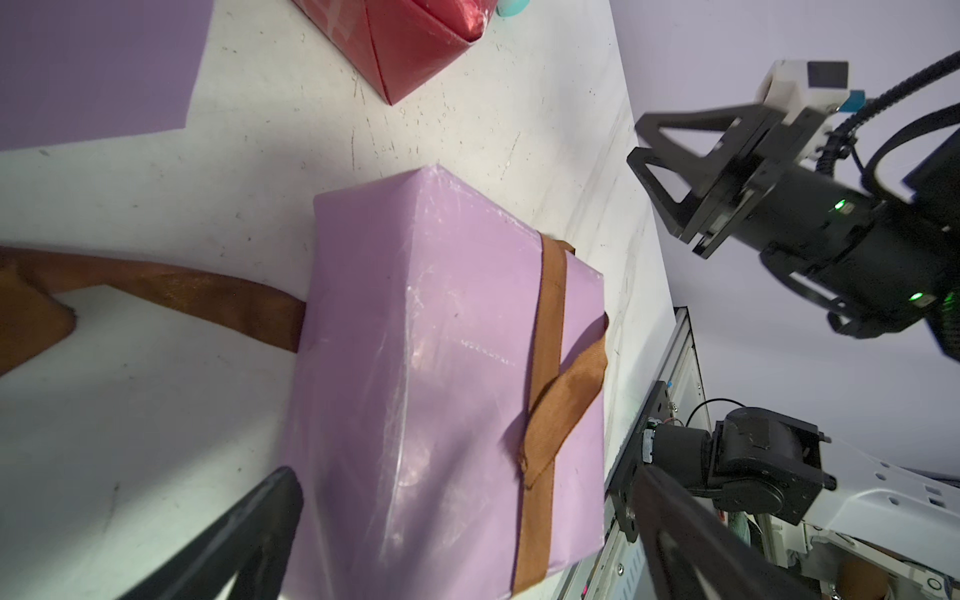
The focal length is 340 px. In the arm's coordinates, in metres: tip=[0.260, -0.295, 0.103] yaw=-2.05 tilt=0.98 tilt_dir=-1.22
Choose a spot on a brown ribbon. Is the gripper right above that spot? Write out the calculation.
Brown ribbon: at (551, 321)
Where the gripper would land: (457, 480)
Gap right in the picture ≈ 0.046 m
Gap up in the picture ≈ 0.048 m
Picture right, in the arm's axes = (cos(yaw), sin(yaw)) = (cos(-2.05), sin(-2.05)) = (-0.461, -0.887)
Picture up, in the arm's axes = (-sin(yaw), cos(yaw)) = (0.887, -0.461)
Move = gap right * picture right + gap up * picture up = 0.046 * (-0.461, -0.887) + 0.048 * (0.887, -0.461) = (0.021, -0.063) m
Target = tip + move = (0.260, -0.295) + (0.021, -0.063) = (0.281, -0.358) m
Distance to move = sqrt(0.021^2 + (-0.063)^2) = 0.066 m
Lined up (within 0.02 m)? 0.066 >= 0.02, so no
